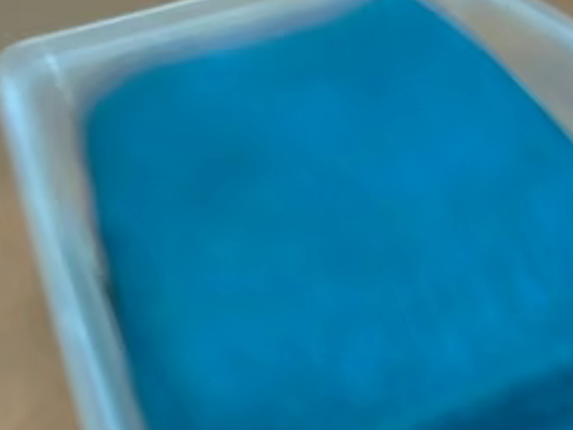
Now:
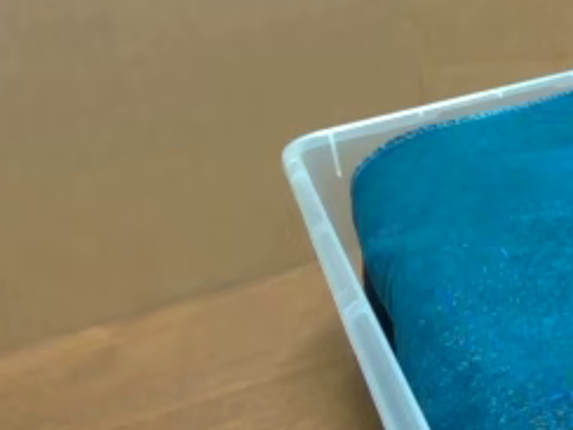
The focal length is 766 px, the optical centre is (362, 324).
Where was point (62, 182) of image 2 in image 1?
out of view
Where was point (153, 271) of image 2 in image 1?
out of view
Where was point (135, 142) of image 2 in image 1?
out of view
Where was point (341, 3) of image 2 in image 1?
out of view
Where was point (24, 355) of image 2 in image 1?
out of view
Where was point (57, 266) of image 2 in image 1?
out of view
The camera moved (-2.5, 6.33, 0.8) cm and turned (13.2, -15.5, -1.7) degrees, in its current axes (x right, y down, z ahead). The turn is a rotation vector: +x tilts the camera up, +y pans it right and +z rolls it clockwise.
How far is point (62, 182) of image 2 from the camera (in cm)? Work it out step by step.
In image 1: out of view, so can't triangulate
Depth by eye ≈ 55.7 cm
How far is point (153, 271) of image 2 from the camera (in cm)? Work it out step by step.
In image 1: out of view, so can't triangulate
Depth by eye ≈ 60.2 cm
